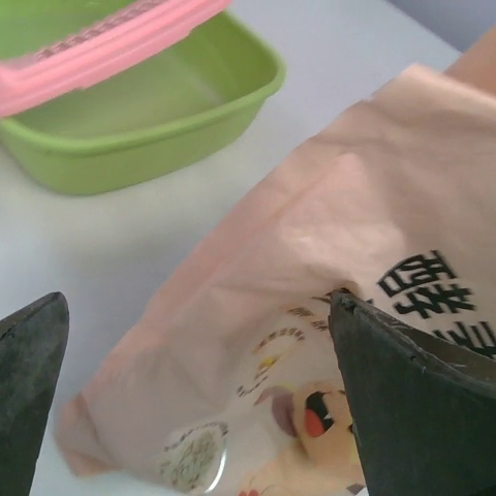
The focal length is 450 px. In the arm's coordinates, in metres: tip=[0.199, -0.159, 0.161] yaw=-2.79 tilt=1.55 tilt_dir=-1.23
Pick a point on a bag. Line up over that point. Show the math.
Bag: pixel (445, 207)
Where the gripper would land: (195, 309)
Error right in the image ≈ 0.061 m
Error up in the image ≈ 0.005 m
Image right, in the arm's axes = (cos(yaw), sin(yaw)) = (cos(-2.79), sin(-2.79)) = (-0.939, -0.344)
Image up, in the arm's axes = (-sin(yaw), cos(yaw)) = (0.344, -0.939)
Move = error right * image right + error up * image up = 0.061 * (-0.939, -0.344) + 0.005 * (0.344, -0.939) = (-0.056, -0.026) m
New position = tip + move = (0.199, -0.159) + (-0.056, -0.026) = (0.143, -0.185) m
Distance to move = sqrt((-0.056)^2 + (-0.026)^2) = 0.062 m
Lined up before the move (within 0.02 m)? 0.062 >= 0.02, so no
